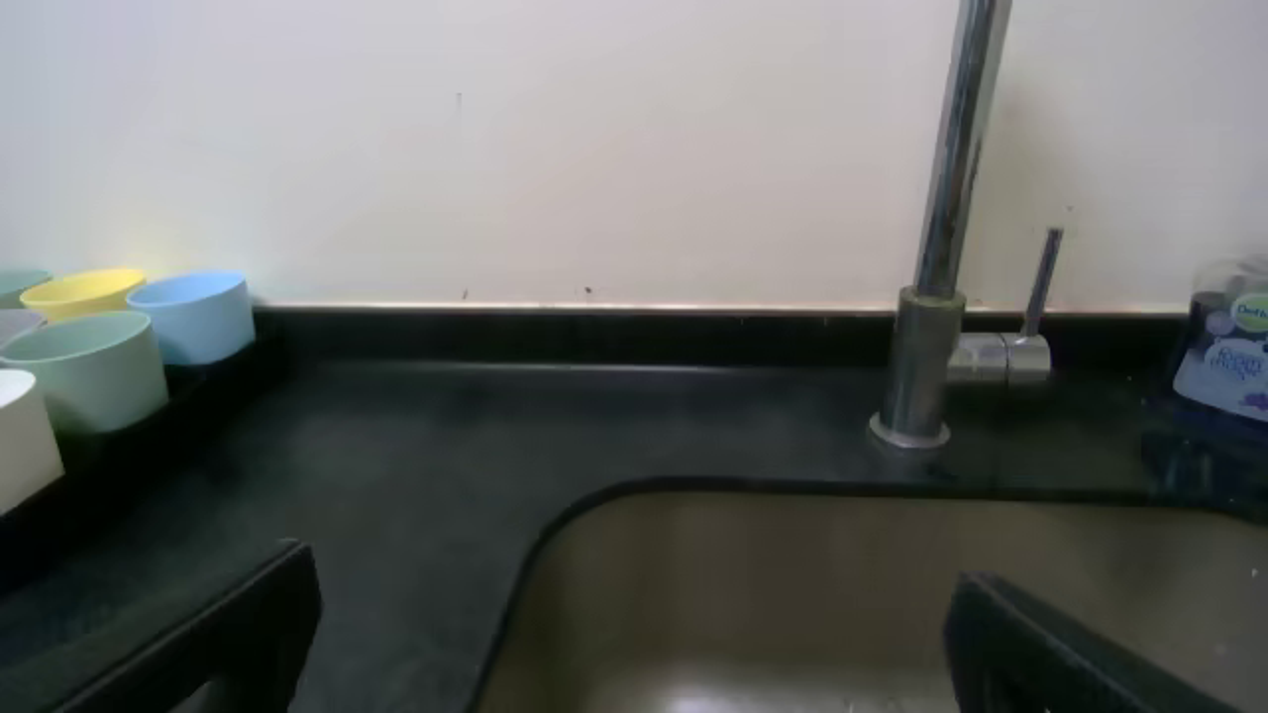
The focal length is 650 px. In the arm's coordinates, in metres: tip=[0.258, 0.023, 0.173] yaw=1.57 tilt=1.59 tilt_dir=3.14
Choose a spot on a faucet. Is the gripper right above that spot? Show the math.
Faucet: pixel (951, 218)
Going straight down, the gripper lands: below the image
Error right in the image ≈ 0.172 m
Error up in the image ≈ 0.286 m
Image right, in the arm's axes = (cos(yaw), sin(yaw)) = (cos(1.57), sin(1.57)) = (0.001, 1.000)
Image up, in the arm's axes = (-sin(yaw), cos(yaw)) = (-1.000, 0.001)
Move = error right × image right + error up × image up = 0.172 × (0.001, 1.000) + 0.286 × (-1.000, 0.001) = (-0.286, 0.172) m
Target = tip + move = (0.258, 0.023) + (-0.286, 0.172) = (-0.028, 0.195) m
Length of the move = √((-0.286)² + 0.172²) = 0.334 m
Lined up (within 0.02 m)? 0.334 ≥ 0.02, so no
